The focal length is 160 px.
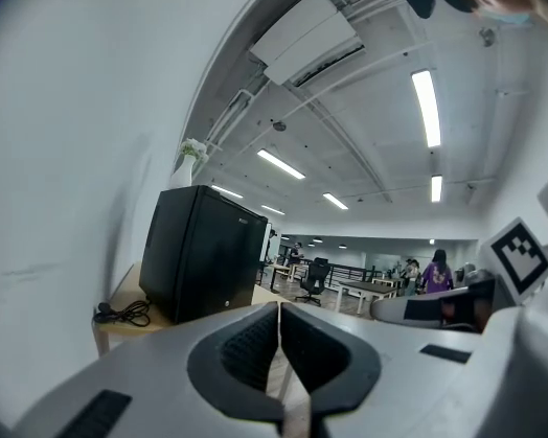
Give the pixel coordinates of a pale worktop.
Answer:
[264, 295]

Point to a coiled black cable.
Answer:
(124,316)

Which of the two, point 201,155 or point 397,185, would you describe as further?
point 397,185

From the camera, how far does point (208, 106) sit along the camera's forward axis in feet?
8.599

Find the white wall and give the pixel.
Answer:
(61, 167)

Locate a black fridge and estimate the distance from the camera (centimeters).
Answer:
[201, 255], 48.8 centimeters

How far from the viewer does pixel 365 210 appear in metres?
5.157

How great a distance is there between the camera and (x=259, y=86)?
1.608 metres

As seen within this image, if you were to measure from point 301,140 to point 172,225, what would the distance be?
11.515ft

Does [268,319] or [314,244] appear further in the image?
[314,244]

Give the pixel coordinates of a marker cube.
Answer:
(520,255)

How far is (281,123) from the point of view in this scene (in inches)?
85.24

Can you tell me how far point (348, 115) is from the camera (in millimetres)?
2295

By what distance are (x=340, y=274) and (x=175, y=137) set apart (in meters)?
5.745

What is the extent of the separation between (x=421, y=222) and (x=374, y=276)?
2.554 meters

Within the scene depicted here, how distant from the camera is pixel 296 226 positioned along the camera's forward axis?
224.98 inches

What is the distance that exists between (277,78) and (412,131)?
2.521m

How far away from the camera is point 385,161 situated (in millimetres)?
3108

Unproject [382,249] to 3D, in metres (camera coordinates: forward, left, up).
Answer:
(4.953, -3.904, -1.075)

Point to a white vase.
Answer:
(183, 169)

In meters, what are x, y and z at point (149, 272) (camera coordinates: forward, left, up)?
(0.548, 0.528, -0.220)

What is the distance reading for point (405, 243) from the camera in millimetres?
4686
